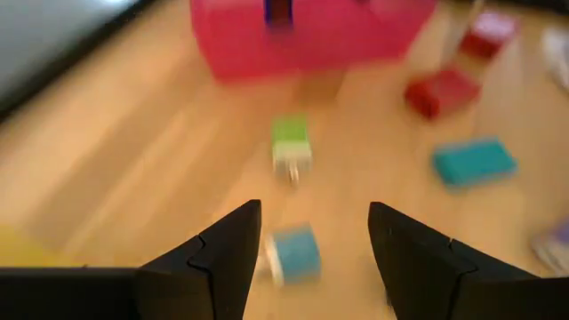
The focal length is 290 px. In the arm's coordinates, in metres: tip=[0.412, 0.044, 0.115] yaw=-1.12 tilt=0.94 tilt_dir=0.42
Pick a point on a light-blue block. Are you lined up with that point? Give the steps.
Light-blue block: pixel (293, 253)
Spot straight below the gripper: (295, 275)
Error right in the picture ≈ -0.002 m
Error up in the picture ≈ 0.012 m
Picture right, in the arm's axes = (cos(yaw), sin(yaw)) = (cos(-1.12), sin(-1.12)) = (0.436, -0.900)
Picture up, in the arm's axes = (-sin(yaw), cos(yaw)) = (0.900, 0.436)
Move = error right × picture right + error up × picture up = -0.002 × (0.436, -0.900) + 0.012 × (0.900, 0.436) = (0.010, 0.007) m
Target = tip + move = (0.412, 0.044) + (0.010, 0.007) = (0.422, 0.051) m
Length of the move = √(0.010² + 0.007²) = 0.012 m
Lined up (within 0.02 m)? 0.012 < 0.02, so yes
